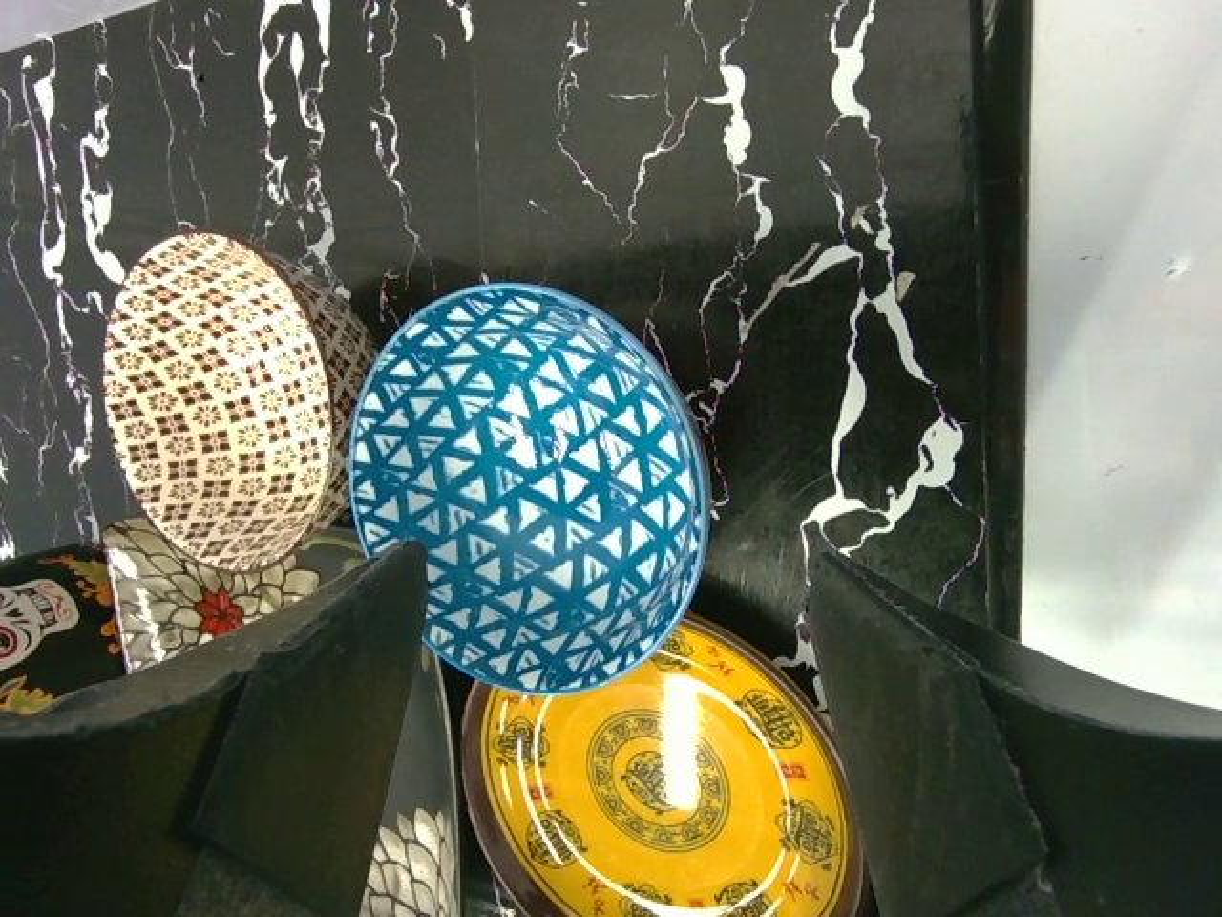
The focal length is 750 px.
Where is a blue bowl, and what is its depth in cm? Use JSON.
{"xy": [527, 444], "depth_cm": 25.2}
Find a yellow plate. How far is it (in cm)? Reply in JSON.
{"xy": [673, 791], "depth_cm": 26.7}
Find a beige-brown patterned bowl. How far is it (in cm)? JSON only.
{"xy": [235, 363], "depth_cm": 25.7}
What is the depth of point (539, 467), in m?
0.254
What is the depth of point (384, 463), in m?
0.234
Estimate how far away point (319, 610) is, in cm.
10.7
